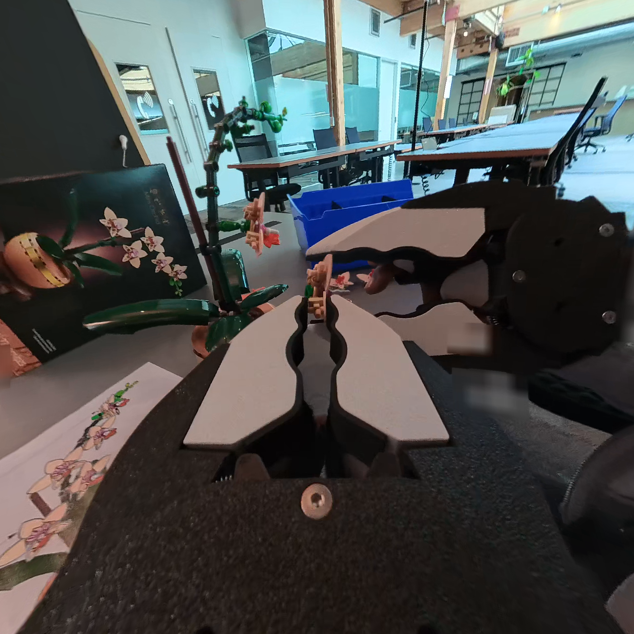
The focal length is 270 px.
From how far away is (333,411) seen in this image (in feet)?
0.24

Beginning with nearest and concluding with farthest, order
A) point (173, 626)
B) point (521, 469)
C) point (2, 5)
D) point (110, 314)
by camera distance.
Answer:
point (173, 626), point (521, 469), point (110, 314), point (2, 5)

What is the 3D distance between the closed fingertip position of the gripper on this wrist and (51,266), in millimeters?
352

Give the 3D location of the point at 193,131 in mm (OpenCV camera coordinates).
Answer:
(-2022, -3034, 4361)

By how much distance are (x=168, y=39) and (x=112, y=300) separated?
5533 millimetres

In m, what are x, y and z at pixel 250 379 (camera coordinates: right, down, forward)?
(-0.020, 0.019, 0.081)

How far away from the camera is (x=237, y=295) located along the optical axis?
0.763 feet

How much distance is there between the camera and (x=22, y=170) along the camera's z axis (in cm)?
34.9

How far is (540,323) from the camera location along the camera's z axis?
125 mm

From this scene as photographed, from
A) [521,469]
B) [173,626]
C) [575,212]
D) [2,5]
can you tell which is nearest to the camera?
[173,626]

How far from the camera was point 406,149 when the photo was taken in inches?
147.82

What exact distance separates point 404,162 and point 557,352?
219.61 inches

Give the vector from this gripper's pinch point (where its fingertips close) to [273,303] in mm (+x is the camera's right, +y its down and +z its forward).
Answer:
(-65, -12, 256)

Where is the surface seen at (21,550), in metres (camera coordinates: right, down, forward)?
(-0.184, 0.146, 0.166)

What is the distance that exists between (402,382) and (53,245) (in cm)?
41.0

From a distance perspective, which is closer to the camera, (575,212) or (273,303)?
(575,212)

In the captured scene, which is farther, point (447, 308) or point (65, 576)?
point (447, 308)

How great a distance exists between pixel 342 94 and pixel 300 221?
4.86 meters

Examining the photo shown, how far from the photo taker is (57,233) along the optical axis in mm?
304

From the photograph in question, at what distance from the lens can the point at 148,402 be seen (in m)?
0.26

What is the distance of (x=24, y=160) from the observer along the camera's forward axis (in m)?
0.35

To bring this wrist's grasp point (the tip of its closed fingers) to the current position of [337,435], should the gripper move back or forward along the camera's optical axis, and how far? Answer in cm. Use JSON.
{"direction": "back", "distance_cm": 6.7}

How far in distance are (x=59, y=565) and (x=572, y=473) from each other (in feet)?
3.79

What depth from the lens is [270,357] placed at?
89 millimetres

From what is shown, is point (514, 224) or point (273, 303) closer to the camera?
point (514, 224)

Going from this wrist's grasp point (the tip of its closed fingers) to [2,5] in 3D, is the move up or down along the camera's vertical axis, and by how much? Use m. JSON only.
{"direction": "up", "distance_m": 0.376}
